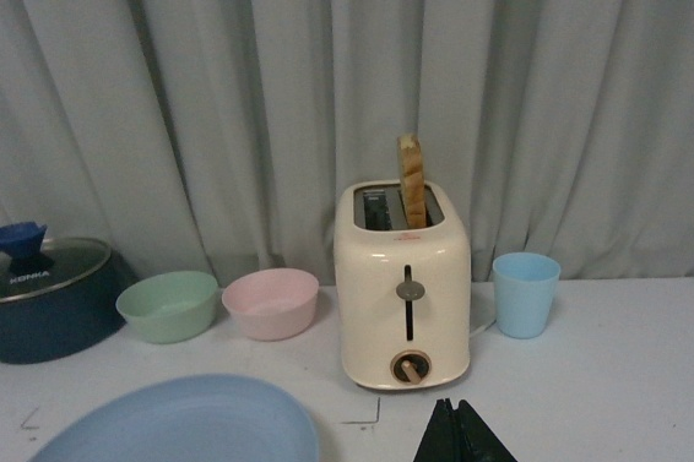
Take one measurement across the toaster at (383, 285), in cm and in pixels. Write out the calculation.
Actual span ~ 12.4 cm
Edges: (337, 289), (469, 279)
Span in pixels = sqrt((469 - 337)**2 + (289 - 279)**2) = 132 px
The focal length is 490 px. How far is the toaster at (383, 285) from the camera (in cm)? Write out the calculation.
Depth = focal length * actual span / span in pixels = 490 * 12.4 / 132 = 46.0 cm
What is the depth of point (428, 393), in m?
0.503
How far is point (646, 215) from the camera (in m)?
0.637
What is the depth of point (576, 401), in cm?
48.6
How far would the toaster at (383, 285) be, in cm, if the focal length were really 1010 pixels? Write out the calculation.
Depth = focal length * actual span / span in pixels = 1010 * 12.4 / 132 = 94.9 cm
